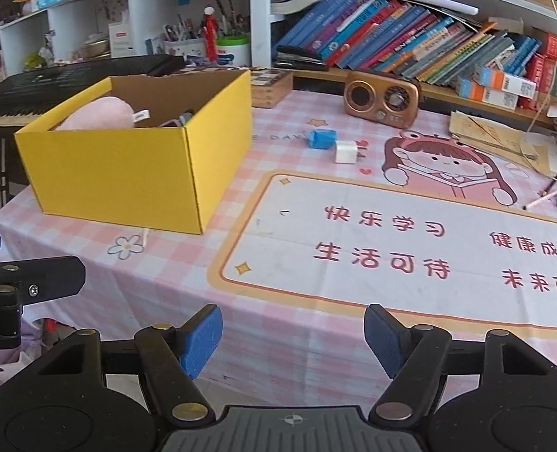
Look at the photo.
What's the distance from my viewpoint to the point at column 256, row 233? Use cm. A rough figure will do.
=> 35 centimetres.
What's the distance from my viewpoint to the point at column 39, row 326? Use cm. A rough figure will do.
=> 89 centimetres.
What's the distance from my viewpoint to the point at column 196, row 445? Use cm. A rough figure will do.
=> 5 centimetres.
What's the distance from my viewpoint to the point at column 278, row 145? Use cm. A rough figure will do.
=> 51 centimetres.
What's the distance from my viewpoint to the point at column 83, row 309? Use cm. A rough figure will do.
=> 40 centimetres.
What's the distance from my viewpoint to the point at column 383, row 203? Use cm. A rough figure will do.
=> 40 centimetres.
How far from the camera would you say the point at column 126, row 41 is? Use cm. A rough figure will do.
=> 88 centimetres.
